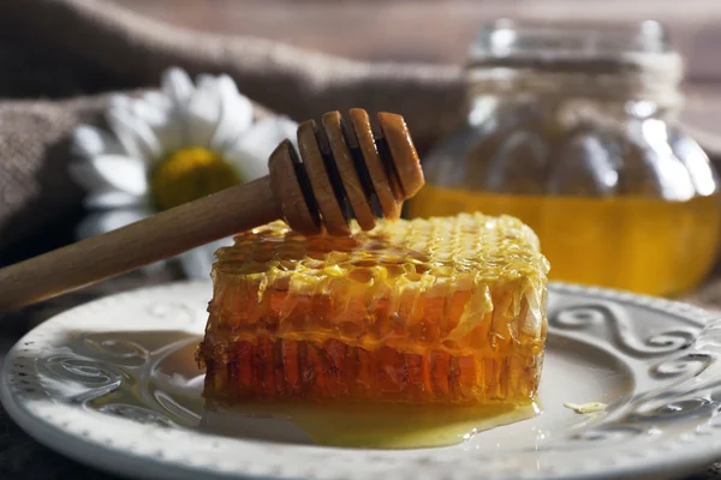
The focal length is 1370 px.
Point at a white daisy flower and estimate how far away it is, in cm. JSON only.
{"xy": [171, 153], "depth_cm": 41.0}
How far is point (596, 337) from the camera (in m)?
0.333
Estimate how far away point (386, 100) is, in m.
0.468
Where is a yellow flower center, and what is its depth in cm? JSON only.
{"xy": [190, 177], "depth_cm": 40.6}
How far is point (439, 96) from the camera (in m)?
0.471
